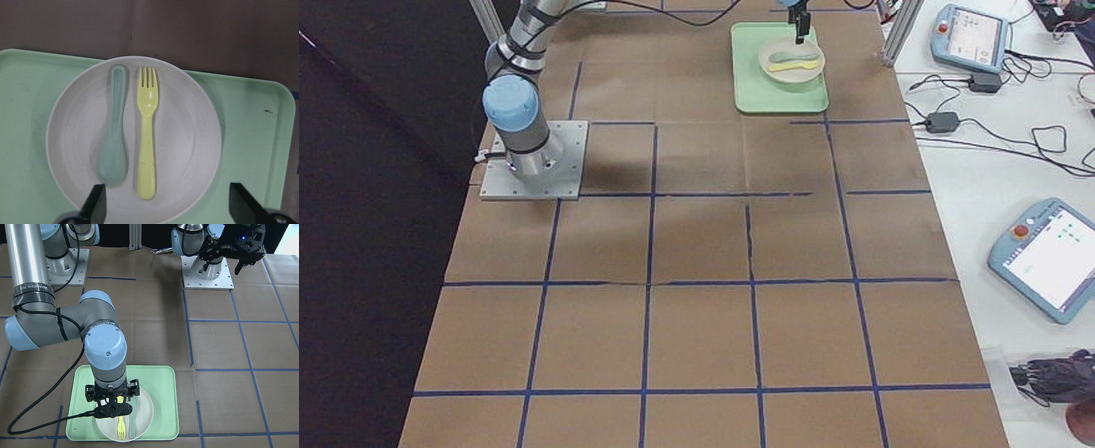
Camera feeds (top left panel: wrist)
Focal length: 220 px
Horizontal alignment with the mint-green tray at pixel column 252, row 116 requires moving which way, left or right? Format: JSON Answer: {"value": "right"}
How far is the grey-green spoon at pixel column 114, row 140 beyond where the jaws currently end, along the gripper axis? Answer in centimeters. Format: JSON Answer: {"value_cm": 10}
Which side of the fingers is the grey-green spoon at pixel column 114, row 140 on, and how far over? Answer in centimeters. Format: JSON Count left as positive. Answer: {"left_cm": 6}
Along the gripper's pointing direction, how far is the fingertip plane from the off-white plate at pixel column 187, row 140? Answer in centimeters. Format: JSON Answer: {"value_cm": 11}
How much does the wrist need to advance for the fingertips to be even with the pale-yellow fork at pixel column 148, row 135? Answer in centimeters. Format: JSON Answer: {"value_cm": 10}
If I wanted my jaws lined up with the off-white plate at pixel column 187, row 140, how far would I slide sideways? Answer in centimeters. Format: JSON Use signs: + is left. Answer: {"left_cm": -3}
